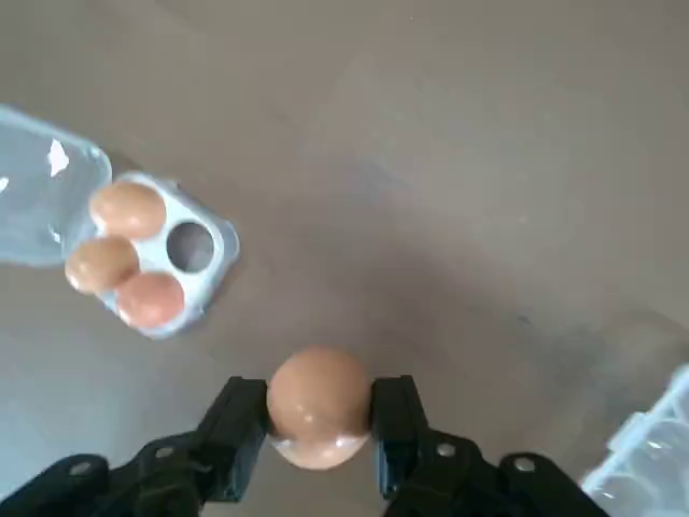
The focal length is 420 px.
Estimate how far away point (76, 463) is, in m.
0.088
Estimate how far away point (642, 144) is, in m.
0.272
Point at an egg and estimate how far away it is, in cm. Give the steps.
Location: (318, 405)
Edge pixels: (318, 347), (318, 470)
Size in the image = 470 - 347 = 123 px
Real size ≈ 3.7 cm
Depth = focal length * real size / size in the image = 420 * 3.7 / 123 = 12.6 cm
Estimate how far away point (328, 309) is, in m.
0.326
